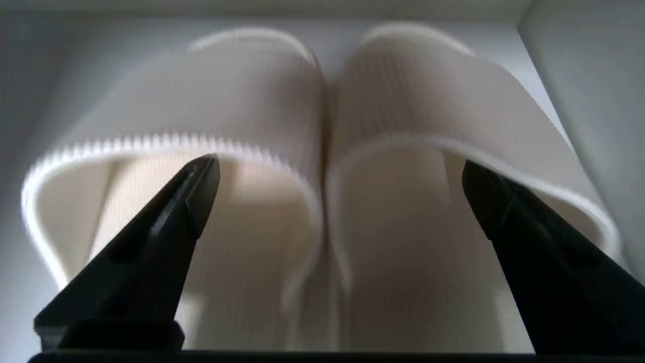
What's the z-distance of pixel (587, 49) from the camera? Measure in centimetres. 16.0 centimetres
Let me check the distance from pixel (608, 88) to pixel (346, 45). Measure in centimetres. 13.1 centimetres
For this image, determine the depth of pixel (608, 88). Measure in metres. 0.149 metres
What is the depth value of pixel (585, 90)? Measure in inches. 6.3 inches
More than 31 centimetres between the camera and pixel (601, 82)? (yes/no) No
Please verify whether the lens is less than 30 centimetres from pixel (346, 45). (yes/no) Yes
